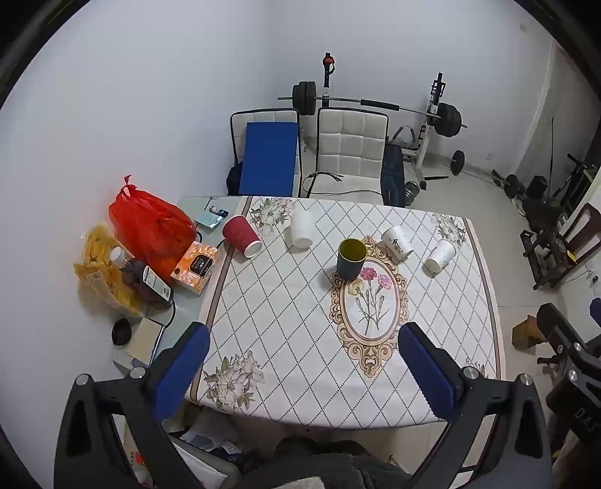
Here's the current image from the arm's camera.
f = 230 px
the spot at (426, 162) distance to camera: 2.27 m
dist the spot at (393, 434) to the spot at (414, 134): 2.64 m
real distance the spot at (426, 162) to the spot at (283, 221): 2.35 m
camera-to-spot at (414, 134) distance: 2.02 m
range to the spot at (283, 221): 0.77 m
foreground pick, the spot at (357, 249) vs the spot at (429, 197): The spot at (357, 249)
